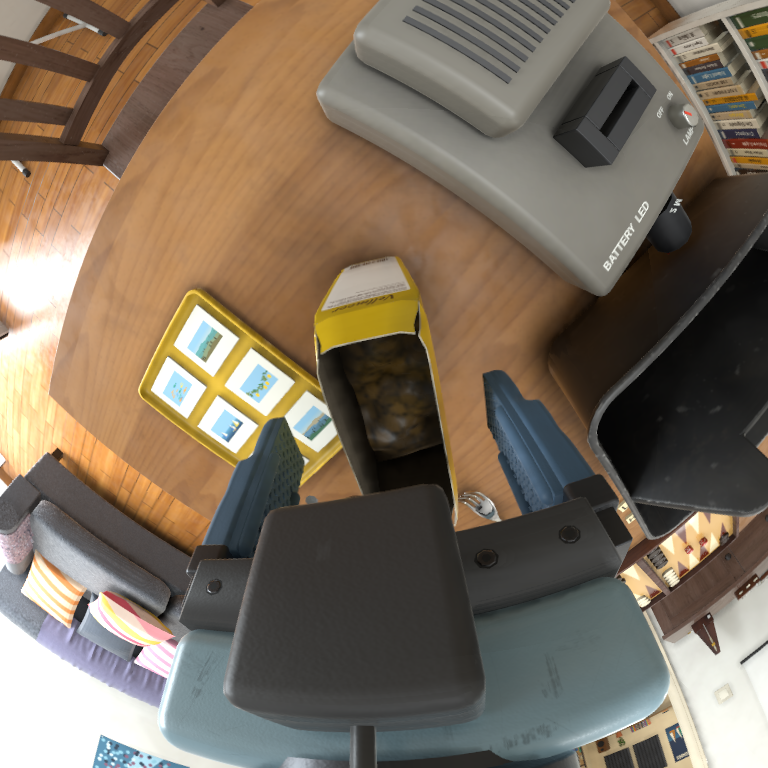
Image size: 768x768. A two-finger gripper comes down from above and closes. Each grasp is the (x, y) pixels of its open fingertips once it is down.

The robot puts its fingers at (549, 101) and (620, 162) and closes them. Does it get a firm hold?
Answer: Yes

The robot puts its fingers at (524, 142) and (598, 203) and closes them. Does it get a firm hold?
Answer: No

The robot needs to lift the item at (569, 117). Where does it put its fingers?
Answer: [[559, 68], [634, 155]]

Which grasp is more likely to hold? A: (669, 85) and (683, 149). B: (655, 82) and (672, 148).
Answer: A

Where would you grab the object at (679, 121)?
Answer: [[668, 91], [686, 142]]

